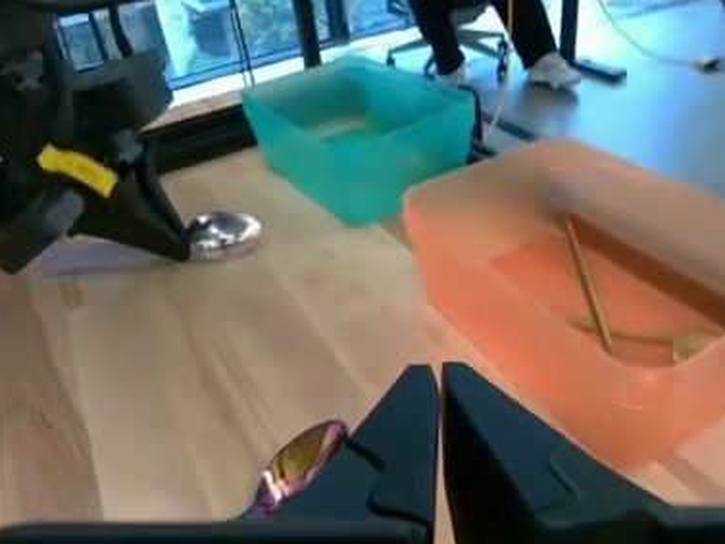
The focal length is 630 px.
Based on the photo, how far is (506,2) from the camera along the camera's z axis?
281.1 centimetres

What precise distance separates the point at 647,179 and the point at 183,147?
422 mm

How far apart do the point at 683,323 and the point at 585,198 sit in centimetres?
10.0

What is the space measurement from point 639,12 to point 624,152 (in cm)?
193.8

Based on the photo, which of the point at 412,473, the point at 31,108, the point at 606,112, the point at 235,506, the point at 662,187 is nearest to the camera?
the point at 412,473

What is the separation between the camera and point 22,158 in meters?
0.380

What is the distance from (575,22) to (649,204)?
322.0cm

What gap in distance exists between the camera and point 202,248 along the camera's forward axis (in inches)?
18.29

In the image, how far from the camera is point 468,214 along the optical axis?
14.96 inches

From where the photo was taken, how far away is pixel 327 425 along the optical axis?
1.003 ft

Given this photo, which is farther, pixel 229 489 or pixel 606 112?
pixel 606 112

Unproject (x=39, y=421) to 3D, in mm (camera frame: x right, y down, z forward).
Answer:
(-174, 81, 338)

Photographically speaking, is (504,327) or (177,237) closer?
(504,327)

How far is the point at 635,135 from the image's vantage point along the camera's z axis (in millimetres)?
2468

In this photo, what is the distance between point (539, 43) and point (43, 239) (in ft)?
9.964

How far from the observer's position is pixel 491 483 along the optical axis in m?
0.069

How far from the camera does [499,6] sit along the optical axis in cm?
284.5

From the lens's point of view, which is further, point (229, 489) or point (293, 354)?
point (293, 354)

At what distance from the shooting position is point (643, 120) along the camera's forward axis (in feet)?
8.442

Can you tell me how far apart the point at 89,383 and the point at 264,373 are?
103 mm

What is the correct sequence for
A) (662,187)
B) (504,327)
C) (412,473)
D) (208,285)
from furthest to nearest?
(208,285) > (662,187) > (504,327) > (412,473)

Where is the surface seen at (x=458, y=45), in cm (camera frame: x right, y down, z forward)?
(47.1, -110.3, 304.9)

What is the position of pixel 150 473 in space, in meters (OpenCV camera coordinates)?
(-0.101, 0.097, 0.300)
